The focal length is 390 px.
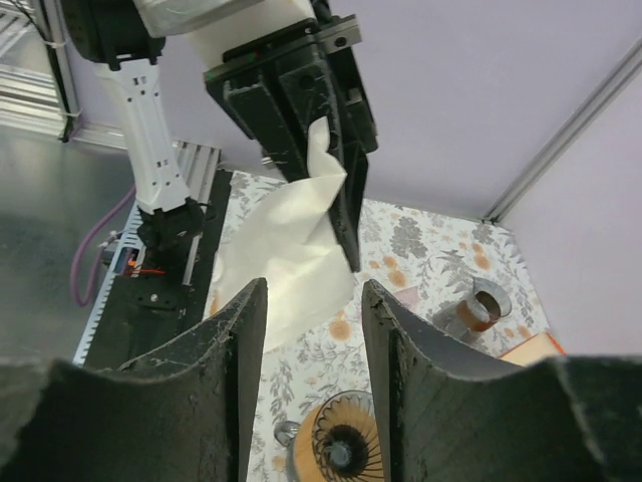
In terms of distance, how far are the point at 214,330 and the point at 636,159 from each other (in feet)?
2.868

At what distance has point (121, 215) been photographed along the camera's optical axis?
0.707 meters

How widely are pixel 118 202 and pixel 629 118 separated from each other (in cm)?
96.2

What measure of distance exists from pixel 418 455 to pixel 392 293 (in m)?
0.717

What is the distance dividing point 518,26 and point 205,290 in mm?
717

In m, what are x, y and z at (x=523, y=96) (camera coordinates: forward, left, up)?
(0.795, -0.416, 0.297)

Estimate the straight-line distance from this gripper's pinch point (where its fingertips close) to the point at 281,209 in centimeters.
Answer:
5.9

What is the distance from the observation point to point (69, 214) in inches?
26.67

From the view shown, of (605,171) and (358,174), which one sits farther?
(605,171)

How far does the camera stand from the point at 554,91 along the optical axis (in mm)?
787

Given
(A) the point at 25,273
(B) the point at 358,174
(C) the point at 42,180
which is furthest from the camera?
(C) the point at 42,180

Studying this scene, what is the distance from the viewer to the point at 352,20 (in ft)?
0.600

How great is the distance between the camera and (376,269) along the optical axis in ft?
2.613

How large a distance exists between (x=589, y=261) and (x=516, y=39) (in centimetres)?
44.6

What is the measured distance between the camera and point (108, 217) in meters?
0.687

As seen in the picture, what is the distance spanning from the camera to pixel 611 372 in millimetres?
34

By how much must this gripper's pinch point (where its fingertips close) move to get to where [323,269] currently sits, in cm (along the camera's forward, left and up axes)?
(6.0, -0.4, 0.3)

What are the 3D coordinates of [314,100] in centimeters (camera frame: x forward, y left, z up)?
(18.9, 0.2, 6.8)

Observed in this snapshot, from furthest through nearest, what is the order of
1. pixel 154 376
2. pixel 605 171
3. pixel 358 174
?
pixel 605 171 > pixel 358 174 > pixel 154 376

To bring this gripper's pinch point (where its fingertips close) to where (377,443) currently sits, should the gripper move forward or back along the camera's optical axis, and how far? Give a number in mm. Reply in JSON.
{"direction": "back", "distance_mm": 47}

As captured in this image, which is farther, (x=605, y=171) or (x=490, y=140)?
(x=490, y=140)

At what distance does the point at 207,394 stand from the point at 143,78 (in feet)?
1.638

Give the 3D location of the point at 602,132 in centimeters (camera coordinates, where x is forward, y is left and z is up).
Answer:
(77.9, -56.7, 22.1)

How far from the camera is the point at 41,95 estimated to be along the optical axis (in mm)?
830

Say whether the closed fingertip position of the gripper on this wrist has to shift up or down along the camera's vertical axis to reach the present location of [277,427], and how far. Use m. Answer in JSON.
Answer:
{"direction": "down", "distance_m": 0.246}

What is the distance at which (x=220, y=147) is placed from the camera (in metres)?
0.883

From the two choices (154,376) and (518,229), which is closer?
(154,376)
